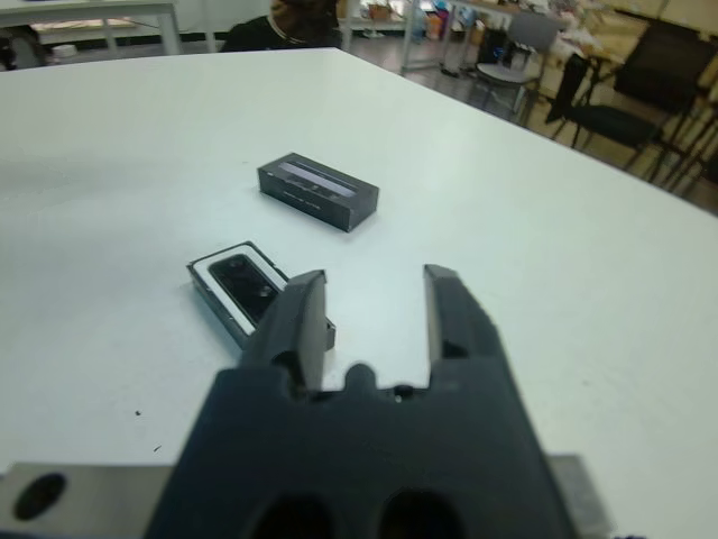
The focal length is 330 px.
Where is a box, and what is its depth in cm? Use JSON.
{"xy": [312, 188], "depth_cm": 31.2}
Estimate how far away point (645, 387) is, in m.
0.234
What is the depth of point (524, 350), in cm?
24.3
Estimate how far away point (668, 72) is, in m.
1.837
